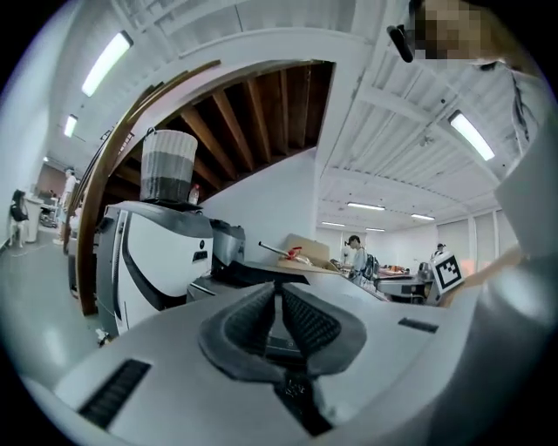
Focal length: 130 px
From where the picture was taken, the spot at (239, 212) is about 1.83 metres away.
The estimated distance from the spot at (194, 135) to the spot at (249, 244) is 1.42 metres.
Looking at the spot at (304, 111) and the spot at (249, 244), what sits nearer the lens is the spot at (304, 111).
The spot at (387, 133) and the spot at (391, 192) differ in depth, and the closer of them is the spot at (387, 133).
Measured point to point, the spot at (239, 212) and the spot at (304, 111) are 1.53 metres apart.
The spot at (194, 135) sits 0.90 metres from the camera.
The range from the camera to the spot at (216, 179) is 1.68 metres.
